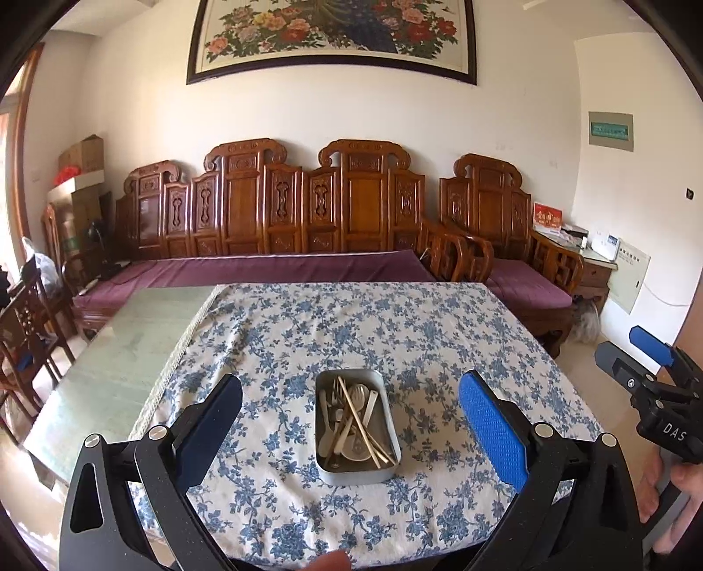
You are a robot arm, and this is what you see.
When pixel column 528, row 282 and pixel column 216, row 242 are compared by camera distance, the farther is pixel column 216, row 242.
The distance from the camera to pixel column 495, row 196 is 4.8 ft.
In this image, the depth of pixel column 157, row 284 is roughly 3.7 ft.
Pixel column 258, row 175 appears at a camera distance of 4.5 ft.
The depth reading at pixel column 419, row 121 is 4.3 ft.
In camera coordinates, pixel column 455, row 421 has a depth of 1.5 ft.
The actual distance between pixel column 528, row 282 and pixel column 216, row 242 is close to 5.9 ft.
